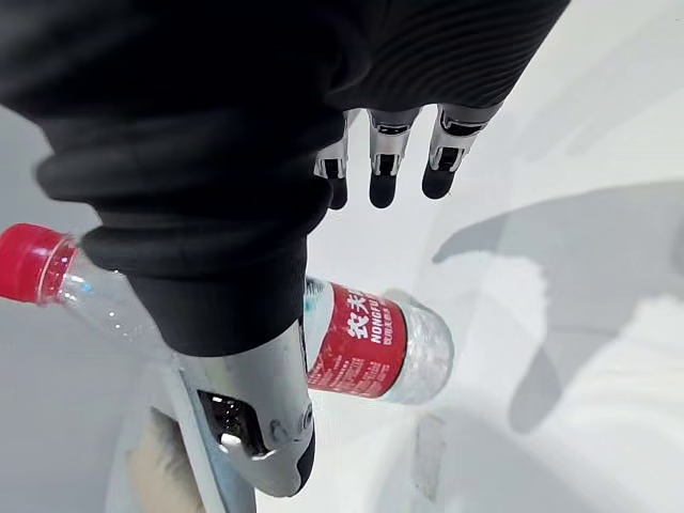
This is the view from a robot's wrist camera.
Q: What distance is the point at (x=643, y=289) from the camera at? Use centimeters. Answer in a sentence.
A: The depth of the point at (x=643, y=289) is 11.4 centimeters.
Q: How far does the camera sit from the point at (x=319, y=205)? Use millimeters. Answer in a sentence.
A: From the viewpoint of this photo, the point at (x=319, y=205) is 62 millimeters away.
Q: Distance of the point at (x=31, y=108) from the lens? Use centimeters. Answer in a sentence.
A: Seen from the camera, the point at (x=31, y=108) lies at a depth of 4.5 centimeters.
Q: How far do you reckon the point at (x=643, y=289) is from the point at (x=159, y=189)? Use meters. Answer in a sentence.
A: The real-world distance between the point at (x=643, y=289) and the point at (x=159, y=189) is approximately 0.152 meters.
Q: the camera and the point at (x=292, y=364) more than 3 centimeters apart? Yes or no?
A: Yes
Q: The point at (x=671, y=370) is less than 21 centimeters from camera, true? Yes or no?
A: Yes
